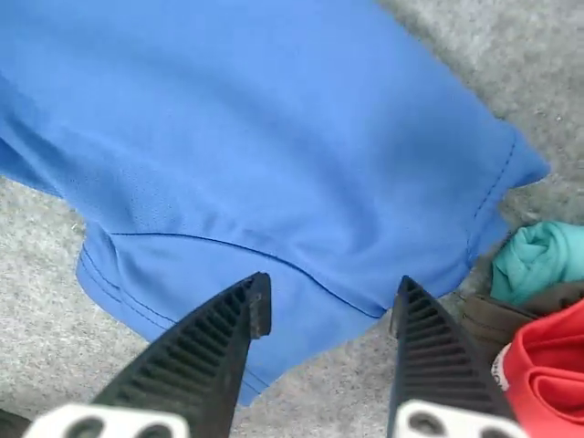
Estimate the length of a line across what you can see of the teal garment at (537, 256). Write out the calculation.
True size: about 3.1 cm
Edge pixels: (537, 224), (537, 292)
Apparent size = 292 - 224 = 68 px
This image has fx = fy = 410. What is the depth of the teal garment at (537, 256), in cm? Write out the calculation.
Depth = focal length * true size / apparent size = 410 * 3.1 / 68 = 18.7 cm
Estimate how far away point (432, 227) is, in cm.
19.2
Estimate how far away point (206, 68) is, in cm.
17.1
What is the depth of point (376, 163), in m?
0.184
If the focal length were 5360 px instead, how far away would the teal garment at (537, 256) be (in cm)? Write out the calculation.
Depth = focal length * true size / apparent size = 5360 * 3.1 / 68 = 244.4 cm
